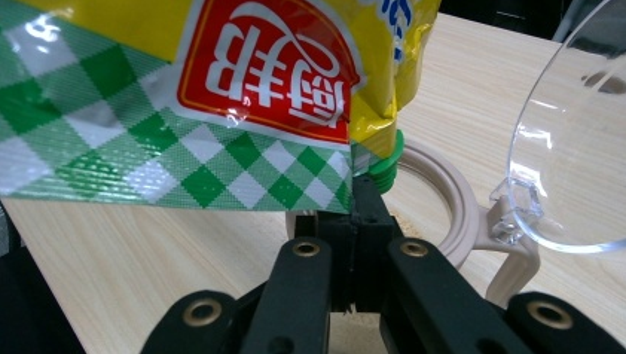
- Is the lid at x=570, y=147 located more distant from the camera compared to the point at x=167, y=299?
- Nope.
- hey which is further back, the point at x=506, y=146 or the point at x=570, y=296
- The point at x=506, y=146.
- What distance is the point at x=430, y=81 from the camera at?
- Approximately 37.4 cm.
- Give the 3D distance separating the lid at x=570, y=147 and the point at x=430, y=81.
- Approximately 28.2 cm.
